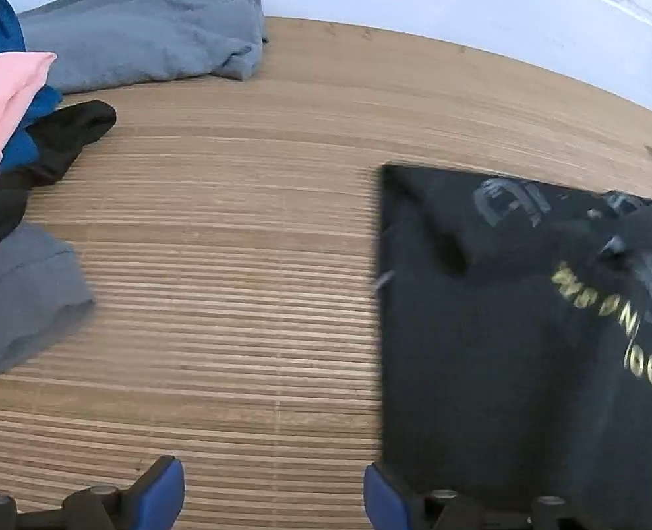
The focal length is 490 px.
- How far is pixel (526, 170) from where the picture was taken?
- 46.6 cm
- Estimate the camera's range to pixel (281, 262).
- 32.7 cm
- Give me the range from the camera to pixel (564, 455).
- 25.7 cm
- Which is nearest the camera out of pixel (201, 46) and pixel (124, 228)?
- pixel (124, 228)
- What distance separates pixel (59, 306) from the camera?
- 27.4 cm
- Using depth, how far is pixel (281, 262) from pixel (59, 306)?
- 14.7 cm
